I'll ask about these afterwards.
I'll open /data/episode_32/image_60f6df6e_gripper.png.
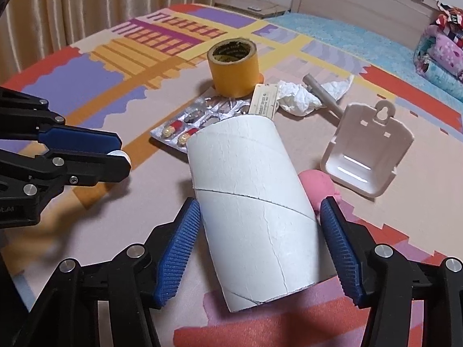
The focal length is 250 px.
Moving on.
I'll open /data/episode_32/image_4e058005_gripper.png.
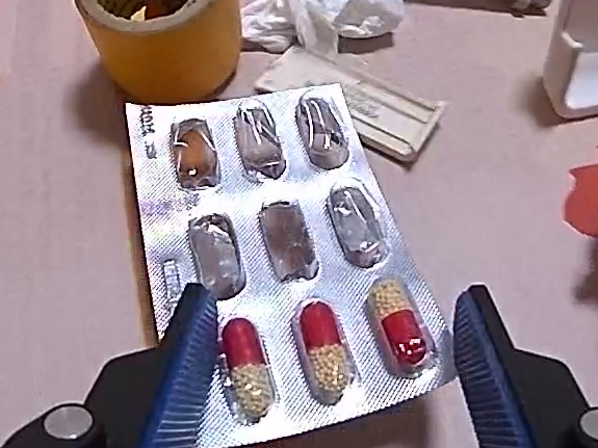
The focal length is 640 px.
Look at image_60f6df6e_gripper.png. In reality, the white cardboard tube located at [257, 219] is five centimetres wide.
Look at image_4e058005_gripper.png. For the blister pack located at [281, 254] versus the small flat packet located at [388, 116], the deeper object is the small flat packet.
